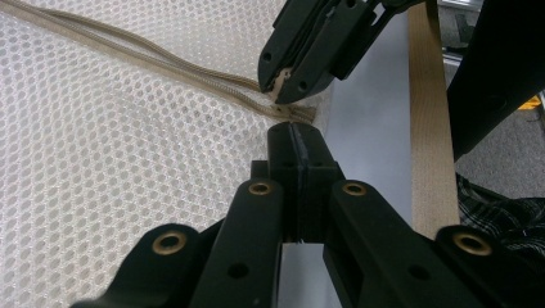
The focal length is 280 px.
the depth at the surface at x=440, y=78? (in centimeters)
Looks like 15.2cm.
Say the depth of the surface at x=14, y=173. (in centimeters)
I'd say 9.9cm.
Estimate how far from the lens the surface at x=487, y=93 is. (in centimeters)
Depth: 27.5cm.
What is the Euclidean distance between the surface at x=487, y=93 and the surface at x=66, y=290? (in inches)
approx 13.8in
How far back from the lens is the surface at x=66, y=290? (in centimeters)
It's roughly 8.5cm from the lens.
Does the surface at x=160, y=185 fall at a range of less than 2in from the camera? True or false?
False
